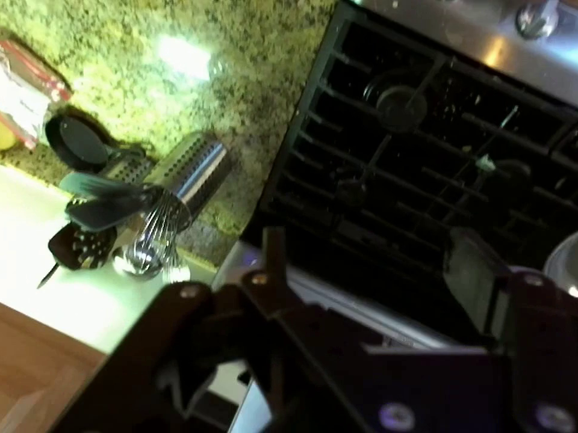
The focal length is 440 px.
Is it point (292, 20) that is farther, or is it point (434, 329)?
point (434, 329)

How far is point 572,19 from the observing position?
557 mm

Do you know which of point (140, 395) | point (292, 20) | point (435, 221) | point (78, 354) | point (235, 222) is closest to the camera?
point (140, 395)

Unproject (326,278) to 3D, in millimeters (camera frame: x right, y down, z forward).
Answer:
(76, 126, 890)

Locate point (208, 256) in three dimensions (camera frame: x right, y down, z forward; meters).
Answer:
(-0.189, 0.093, 1.030)

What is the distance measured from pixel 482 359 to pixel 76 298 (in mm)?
952

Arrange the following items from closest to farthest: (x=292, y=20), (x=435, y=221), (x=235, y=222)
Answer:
1. (x=292, y=20)
2. (x=435, y=221)
3. (x=235, y=222)

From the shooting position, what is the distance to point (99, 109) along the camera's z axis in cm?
92.7

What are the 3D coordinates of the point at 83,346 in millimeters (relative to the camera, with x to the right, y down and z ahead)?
(-243, 154, 524)

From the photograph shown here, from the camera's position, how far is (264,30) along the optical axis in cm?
70.2

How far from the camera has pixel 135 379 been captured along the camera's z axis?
2.98 inches

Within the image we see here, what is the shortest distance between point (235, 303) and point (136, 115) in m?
0.873

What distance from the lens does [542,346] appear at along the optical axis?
0.279ft

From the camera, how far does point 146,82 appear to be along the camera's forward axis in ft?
2.764

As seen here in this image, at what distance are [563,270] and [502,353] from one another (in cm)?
78.8

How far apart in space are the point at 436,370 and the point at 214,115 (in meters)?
0.820

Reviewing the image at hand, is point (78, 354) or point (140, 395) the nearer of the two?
point (140, 395)

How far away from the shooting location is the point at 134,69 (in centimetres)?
83.2

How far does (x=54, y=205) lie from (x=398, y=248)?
77.5 cm

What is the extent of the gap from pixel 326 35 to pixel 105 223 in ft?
1.512

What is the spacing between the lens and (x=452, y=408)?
2.57 inches

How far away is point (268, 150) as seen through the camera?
2.812 feet

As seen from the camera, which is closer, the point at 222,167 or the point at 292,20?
the point at 292,20
